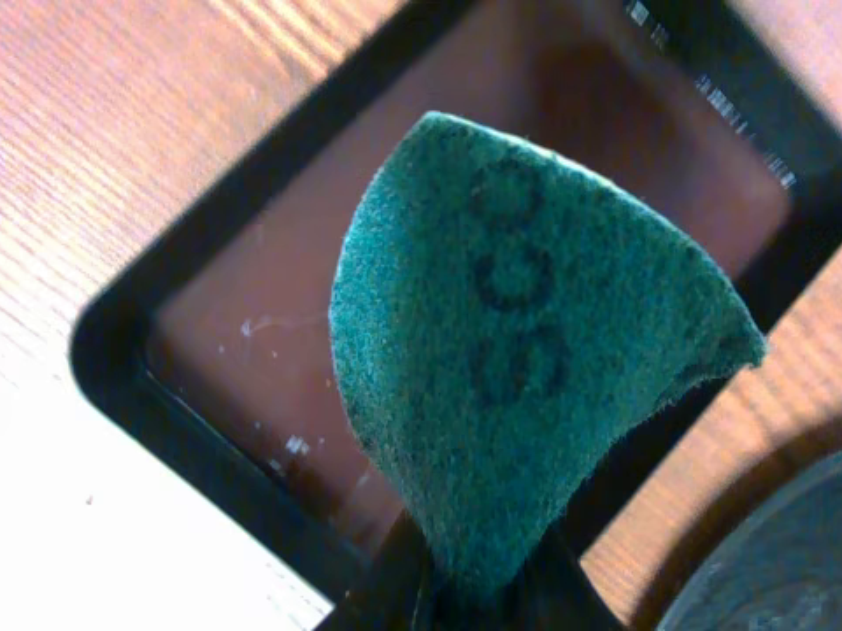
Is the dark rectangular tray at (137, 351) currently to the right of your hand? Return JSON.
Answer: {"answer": false}
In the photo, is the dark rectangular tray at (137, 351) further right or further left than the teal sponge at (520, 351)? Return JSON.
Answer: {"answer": "left"}
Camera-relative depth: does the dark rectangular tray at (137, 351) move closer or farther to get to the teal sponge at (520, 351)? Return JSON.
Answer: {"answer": "closer"}
